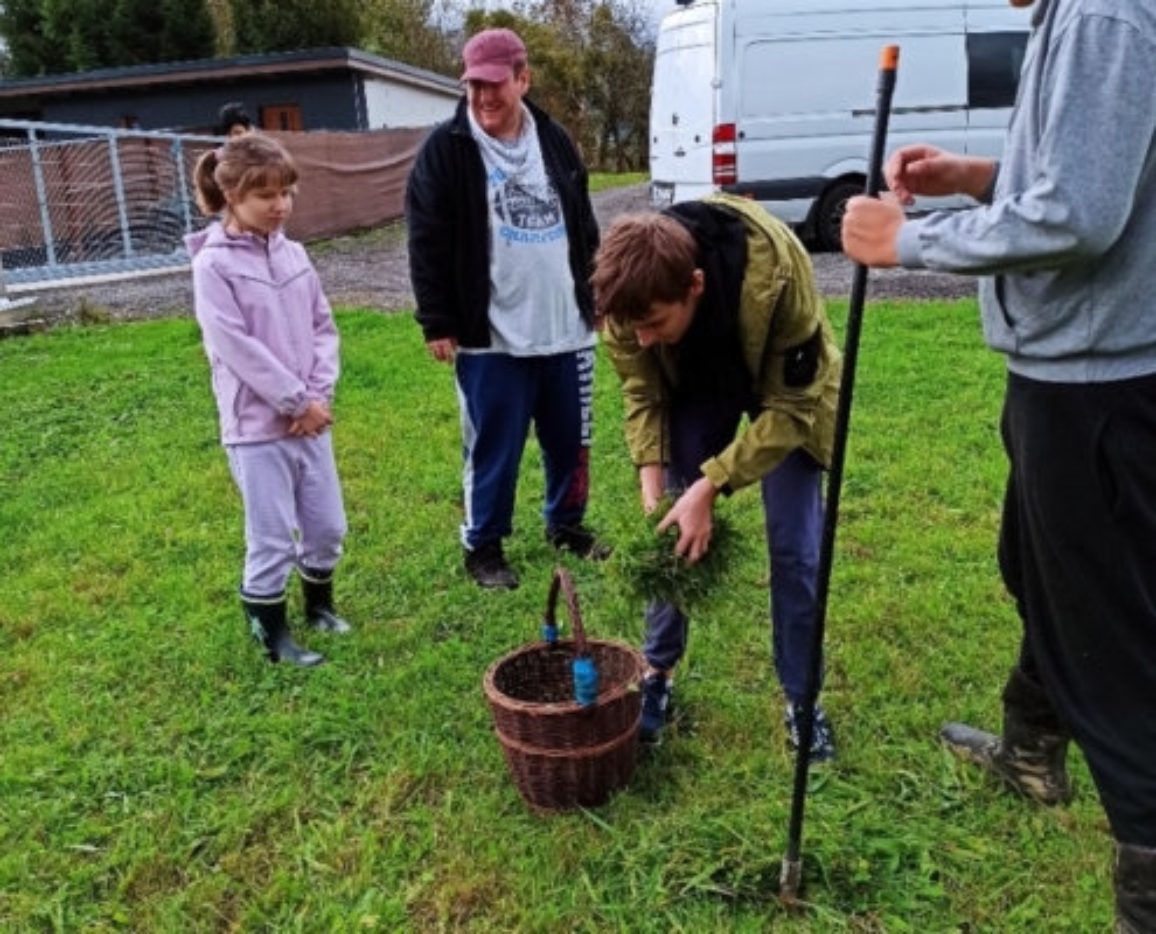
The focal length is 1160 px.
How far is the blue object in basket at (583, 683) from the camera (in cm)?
255.9
